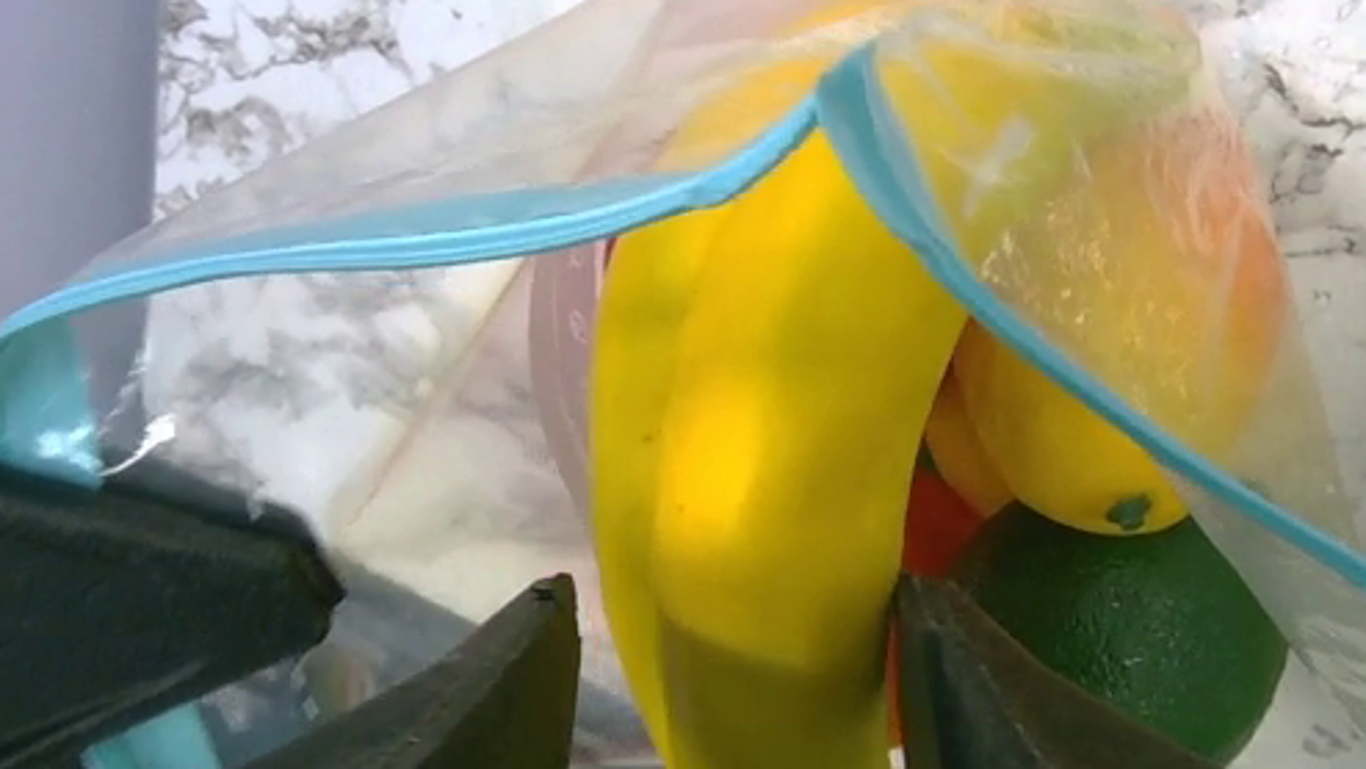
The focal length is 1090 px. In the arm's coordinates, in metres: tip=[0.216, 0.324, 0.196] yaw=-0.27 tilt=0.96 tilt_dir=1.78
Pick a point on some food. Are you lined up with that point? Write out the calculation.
Food: pixel (1148, 623)
Where the gripper would land if it went straight down: (743, 609)
Gap right in the picture ≈ 0.040 m
Gap up in the picture ≈ -0.007 m
Picture right, in the arm's axes = (cos(yaw), sin(yaw)) = (cos(-0.27), sin(-0.27)) = (0.964, -0.267)
Picture up, in the arm's axes = (-sin(yaw), cos(yaw)) = (0.267, 0.964)
Move = gap right × picture right + gap up × picture up = 0.040 × (0.964, -0.267) + (-0.007) × (0.267, 0.964) = (0.037, -0.017) m
New position = tip + move = (0.216, 0.324) + (0.037, -0.017) = (0.253, 0.307) m
Length of the move = √(0.037² + (-0.017)²) = 0.041 m
Lined up (within 0.02 m)? 0.041 ≥ 0.02, so no
